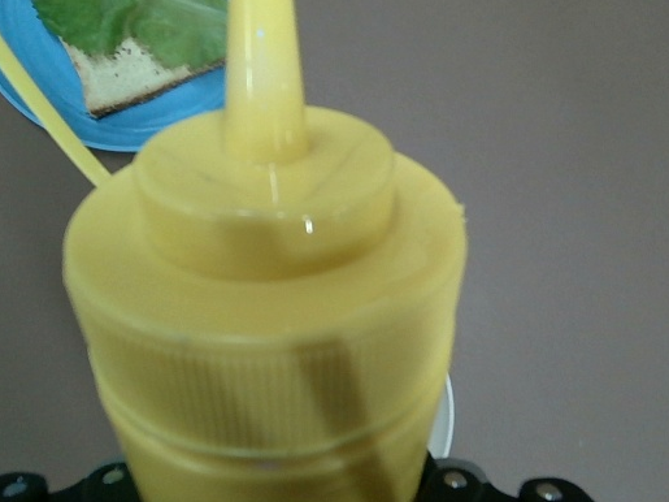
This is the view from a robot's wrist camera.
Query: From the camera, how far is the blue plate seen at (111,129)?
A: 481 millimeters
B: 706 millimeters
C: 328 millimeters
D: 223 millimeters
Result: C
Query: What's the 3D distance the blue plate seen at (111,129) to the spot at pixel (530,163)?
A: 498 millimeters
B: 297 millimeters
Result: B
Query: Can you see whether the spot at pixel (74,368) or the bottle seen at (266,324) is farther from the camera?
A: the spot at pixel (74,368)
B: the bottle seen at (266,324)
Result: A
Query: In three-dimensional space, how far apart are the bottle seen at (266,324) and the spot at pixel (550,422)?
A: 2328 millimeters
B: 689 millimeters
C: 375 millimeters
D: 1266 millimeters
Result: C
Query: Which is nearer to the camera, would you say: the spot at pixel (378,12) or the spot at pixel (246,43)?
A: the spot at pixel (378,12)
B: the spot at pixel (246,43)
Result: B
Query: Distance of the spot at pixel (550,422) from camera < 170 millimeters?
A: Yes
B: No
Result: B
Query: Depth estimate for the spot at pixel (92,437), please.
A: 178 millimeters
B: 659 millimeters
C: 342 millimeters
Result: C
